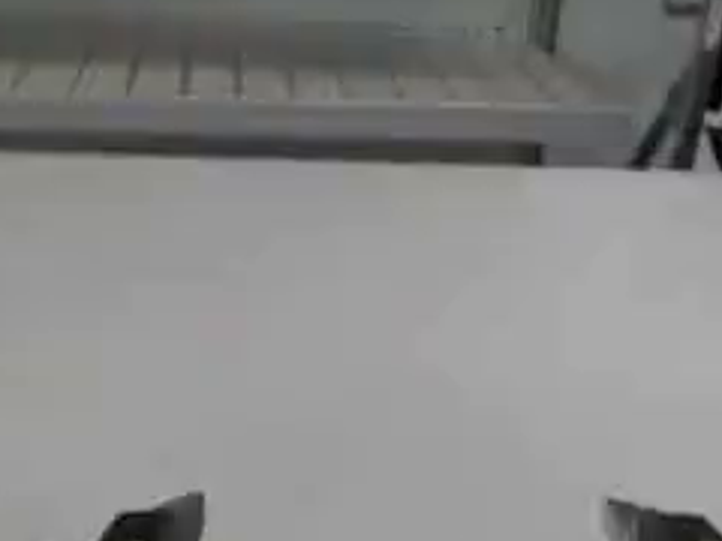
Out of pixel column 233, row 130 and pixel column 615, row 25, which is closer in?
1) pixel column 233, row 130
2) pixel column 615, row 25
1

Depth reading at pixel column 546, row 278?
1) 34.4cm
2) 115.3cm
3) 51.5cm
4) 77.0cm
3

If I'm looking through this camera, how far away is pixel column 145, row 76?
1) 25.9cm
2) 223.0cm
3) 53.0cm
4) 108.7cm
4

Can you tell how far pixel column 564, row 223 is from the camera?
1) 59.1cm
2) 28.4cm
1

How much farther from the camera is pixel column 536, row 13 than pixel column 702, row 296?
1) 45.3cm
2) 87.5cm
3) 12.1cm
4) 23.4cm
2

How far apart are pixel column 615, row 25 and pixel column 546, row 278 in real space, point to point?
1) 100.5cm
2) 246.5cm
3) 157.4cm
1

